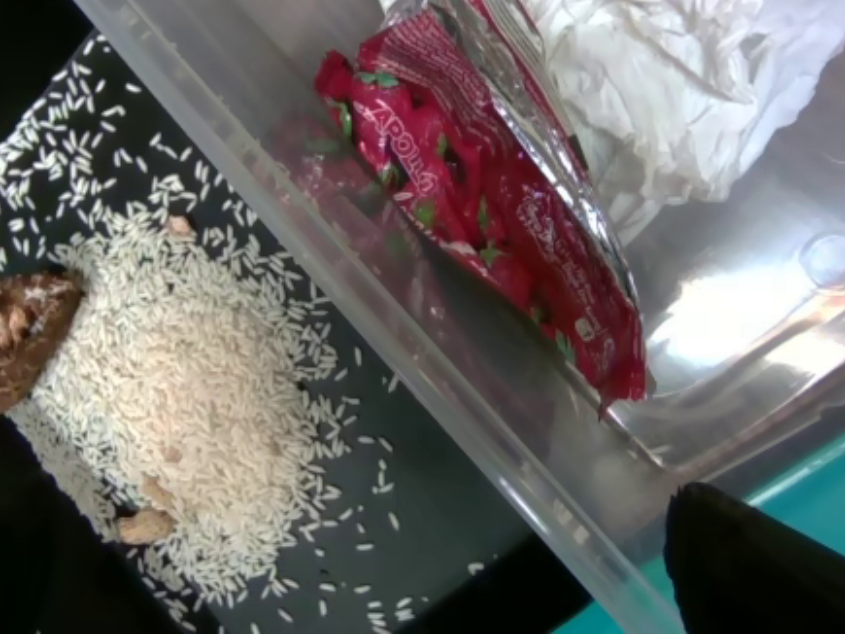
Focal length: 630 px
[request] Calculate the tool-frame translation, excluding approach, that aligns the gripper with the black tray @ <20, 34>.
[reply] left by 5.0 in, then up by 2.1 in
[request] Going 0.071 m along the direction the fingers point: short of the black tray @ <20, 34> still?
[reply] yes
